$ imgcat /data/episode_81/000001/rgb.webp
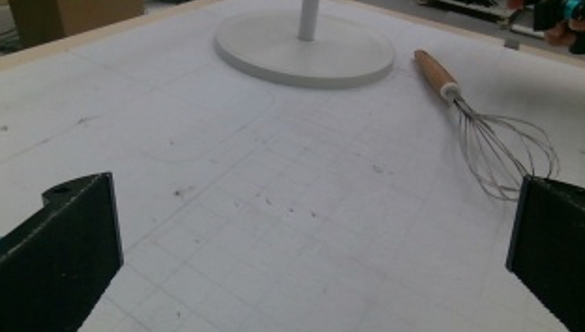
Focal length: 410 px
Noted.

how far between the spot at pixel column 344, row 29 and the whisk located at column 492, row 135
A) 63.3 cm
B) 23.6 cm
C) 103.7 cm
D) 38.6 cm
B

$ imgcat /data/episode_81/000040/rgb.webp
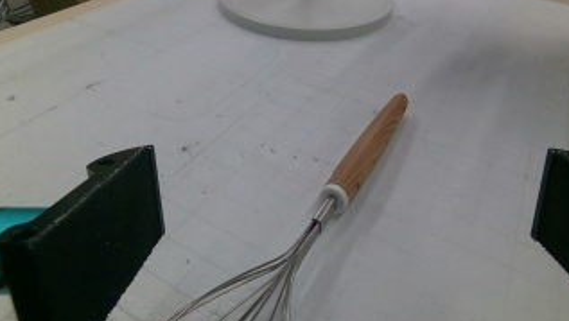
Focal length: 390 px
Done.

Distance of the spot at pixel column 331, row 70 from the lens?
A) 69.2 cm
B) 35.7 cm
B

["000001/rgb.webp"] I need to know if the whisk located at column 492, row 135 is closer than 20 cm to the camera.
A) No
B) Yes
A

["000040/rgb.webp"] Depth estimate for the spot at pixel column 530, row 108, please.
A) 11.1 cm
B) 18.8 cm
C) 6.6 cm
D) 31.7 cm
D

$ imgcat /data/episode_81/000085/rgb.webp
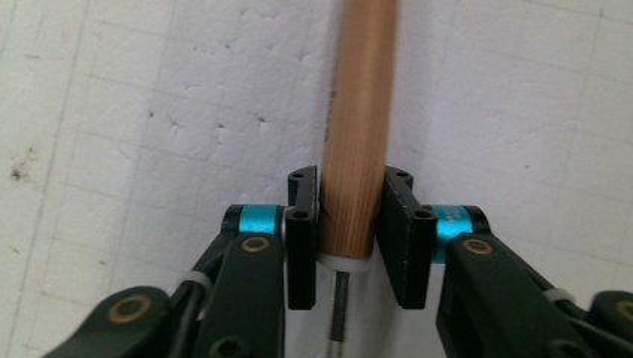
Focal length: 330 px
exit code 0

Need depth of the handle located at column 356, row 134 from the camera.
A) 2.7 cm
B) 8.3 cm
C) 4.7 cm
B

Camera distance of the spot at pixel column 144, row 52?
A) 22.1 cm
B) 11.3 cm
B

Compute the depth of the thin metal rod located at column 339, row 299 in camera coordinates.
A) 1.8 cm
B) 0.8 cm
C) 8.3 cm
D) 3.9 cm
C

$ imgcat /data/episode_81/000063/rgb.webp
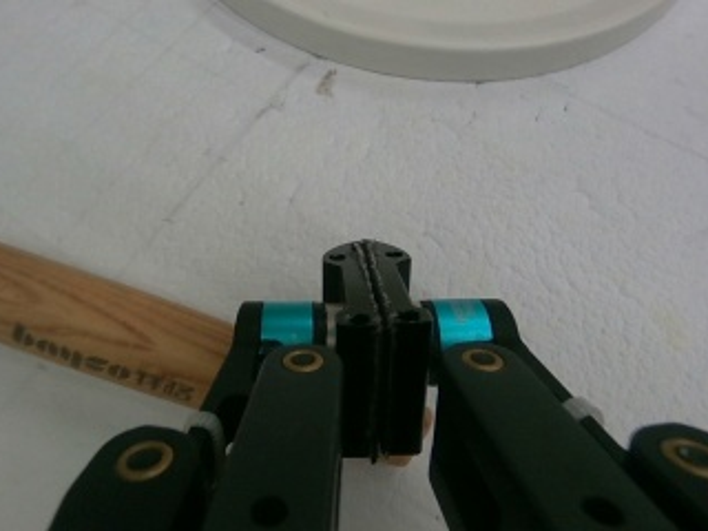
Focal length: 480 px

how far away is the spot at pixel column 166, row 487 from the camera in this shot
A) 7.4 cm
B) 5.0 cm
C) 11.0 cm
B

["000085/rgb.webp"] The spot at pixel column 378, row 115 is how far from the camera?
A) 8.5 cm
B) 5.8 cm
A

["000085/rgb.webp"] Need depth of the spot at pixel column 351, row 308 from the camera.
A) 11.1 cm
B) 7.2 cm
A

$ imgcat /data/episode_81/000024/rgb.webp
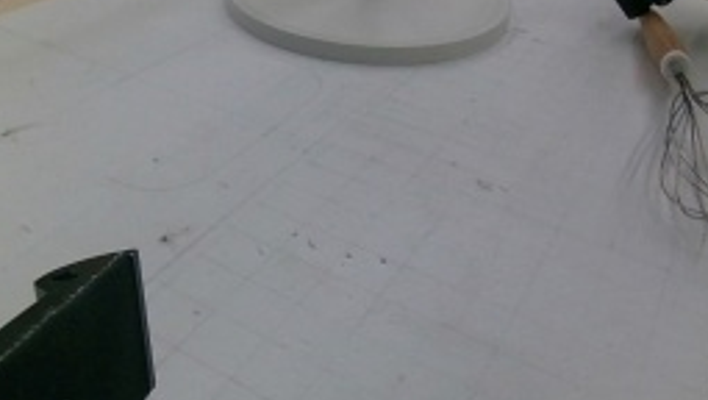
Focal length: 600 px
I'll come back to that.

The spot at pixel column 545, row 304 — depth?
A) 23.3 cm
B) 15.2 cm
A

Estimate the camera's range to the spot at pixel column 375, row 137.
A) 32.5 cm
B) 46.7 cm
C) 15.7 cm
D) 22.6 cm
A

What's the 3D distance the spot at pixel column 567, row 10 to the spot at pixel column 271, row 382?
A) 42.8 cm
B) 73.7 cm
A

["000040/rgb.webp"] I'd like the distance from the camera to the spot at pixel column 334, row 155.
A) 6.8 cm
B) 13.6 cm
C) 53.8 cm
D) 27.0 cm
D

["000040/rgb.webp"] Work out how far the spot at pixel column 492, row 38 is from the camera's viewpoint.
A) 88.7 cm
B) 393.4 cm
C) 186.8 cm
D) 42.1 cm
D

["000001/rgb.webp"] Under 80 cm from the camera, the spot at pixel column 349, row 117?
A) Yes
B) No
A

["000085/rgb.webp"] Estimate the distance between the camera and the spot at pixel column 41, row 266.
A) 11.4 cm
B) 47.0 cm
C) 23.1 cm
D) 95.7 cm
A

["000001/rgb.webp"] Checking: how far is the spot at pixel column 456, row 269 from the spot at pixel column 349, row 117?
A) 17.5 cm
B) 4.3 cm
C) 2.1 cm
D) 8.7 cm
A

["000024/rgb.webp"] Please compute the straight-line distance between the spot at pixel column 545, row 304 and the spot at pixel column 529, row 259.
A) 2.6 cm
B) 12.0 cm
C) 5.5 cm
A

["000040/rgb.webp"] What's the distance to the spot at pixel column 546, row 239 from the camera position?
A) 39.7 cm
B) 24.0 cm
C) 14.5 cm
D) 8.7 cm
D

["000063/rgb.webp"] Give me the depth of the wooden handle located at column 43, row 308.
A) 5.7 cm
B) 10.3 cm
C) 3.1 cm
B

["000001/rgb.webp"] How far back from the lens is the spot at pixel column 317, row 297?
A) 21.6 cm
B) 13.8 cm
A

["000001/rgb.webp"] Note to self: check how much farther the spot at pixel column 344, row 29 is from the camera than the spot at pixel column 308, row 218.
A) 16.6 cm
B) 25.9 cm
B

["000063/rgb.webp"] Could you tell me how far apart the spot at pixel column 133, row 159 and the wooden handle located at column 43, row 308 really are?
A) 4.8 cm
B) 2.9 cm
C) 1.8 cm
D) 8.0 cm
A

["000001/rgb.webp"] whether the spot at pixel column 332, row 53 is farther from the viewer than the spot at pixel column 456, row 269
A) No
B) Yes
B

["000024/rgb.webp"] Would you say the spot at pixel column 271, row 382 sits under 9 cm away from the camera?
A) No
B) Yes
A

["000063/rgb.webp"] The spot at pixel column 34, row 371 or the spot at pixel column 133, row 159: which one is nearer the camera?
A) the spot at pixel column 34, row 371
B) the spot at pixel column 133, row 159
A

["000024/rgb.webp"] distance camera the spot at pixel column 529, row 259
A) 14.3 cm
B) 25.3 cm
B

